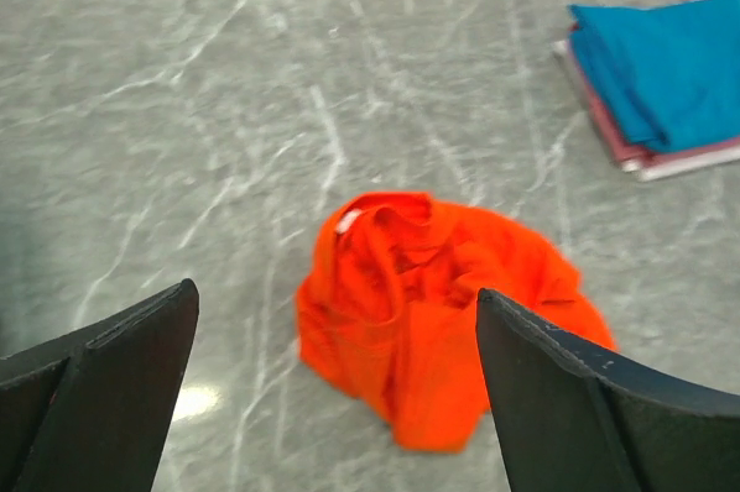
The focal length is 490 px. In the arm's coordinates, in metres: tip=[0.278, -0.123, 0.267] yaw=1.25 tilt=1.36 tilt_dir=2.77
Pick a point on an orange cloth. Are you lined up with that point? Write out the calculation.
Orange cloth: at (404, 261)
Going straight down, the gripper lands at: (269, 409)
Error right in the image: about 0.094 m
Error up in the image: about 0.113 m
Image right, in the arm's axes = (cos(yaw), sin(yaw)) = (cos(1.25), sin(1.25)) = (0.315, 0.949)
Image up, in the arm's axes = (-sin(yaw), cos(yaw)) = (-0.949, 0.315)
Move = error right * image right + error up * image up = 0.094 * (0.315, 0.949) + 0.113 * (-0.949, 0.315) = (-0.078, 0.125) m
Target = tip + move = (0.278, -0.123) + (-0.078, 0.125) = (0.200, 0.002) m
Distance to move = sqrt((-0.078)^2 + 0.125^2) = 0.147 m
Lined up (within 0.02 m)? 0.147 >= 0.02, so no
